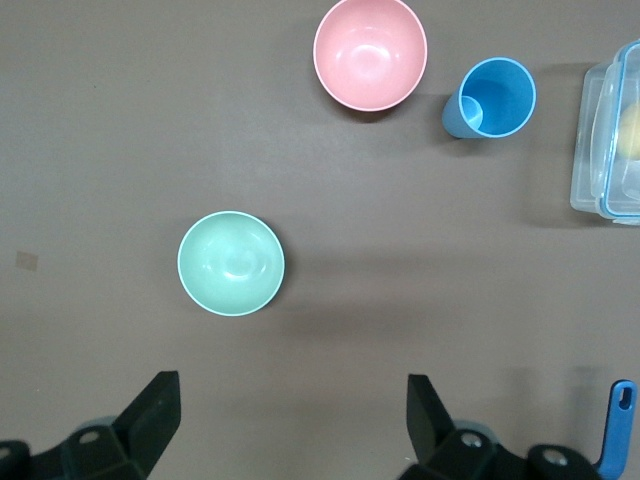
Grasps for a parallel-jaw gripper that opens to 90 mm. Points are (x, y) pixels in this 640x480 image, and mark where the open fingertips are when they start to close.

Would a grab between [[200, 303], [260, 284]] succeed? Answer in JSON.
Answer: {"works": false, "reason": "slips"}

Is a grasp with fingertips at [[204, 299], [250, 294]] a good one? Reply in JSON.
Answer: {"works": false, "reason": "too_narrow"}

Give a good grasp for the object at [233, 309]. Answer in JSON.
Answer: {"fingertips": [[225, 262], [234, 324]]}

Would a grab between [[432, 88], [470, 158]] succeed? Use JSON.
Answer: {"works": false, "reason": "slips"}

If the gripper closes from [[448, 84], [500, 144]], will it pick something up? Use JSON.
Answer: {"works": true}

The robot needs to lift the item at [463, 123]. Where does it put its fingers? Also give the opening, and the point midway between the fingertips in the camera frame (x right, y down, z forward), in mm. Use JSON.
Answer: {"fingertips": [[465, 71], [499, 141]], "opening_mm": 90, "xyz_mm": [186, -157, 447]}

